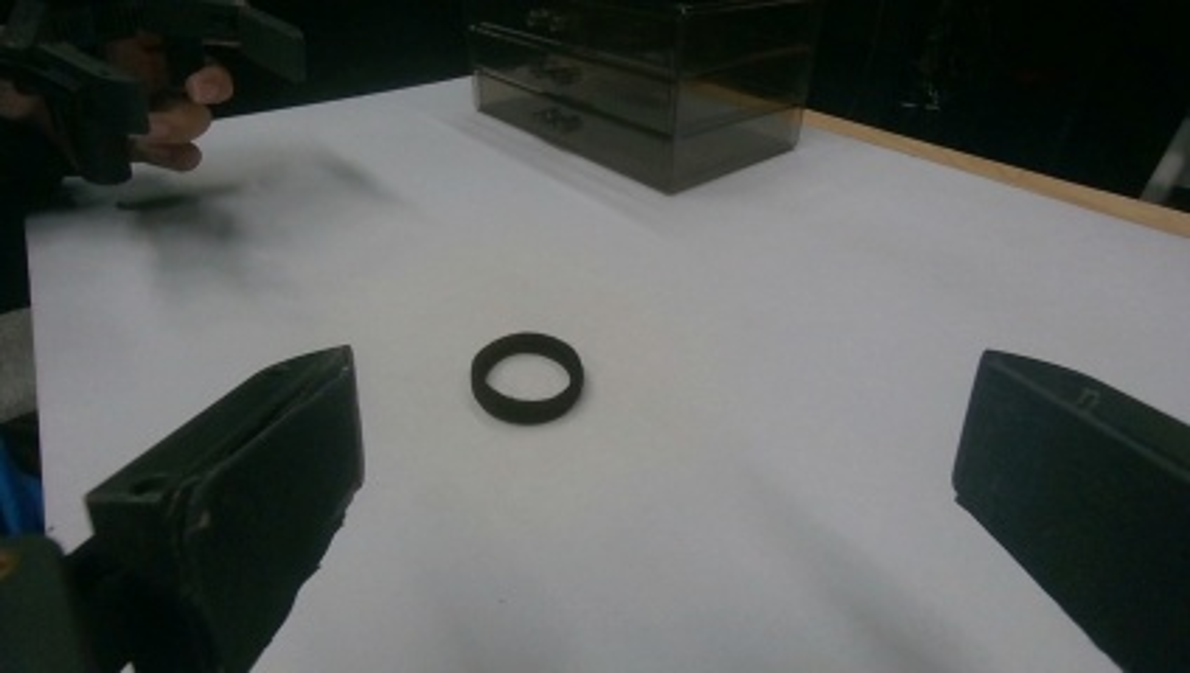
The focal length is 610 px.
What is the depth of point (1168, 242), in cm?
32.2
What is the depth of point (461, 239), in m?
0.332
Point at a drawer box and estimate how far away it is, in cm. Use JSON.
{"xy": [652, 74], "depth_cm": 35.1}
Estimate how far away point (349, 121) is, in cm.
49.6
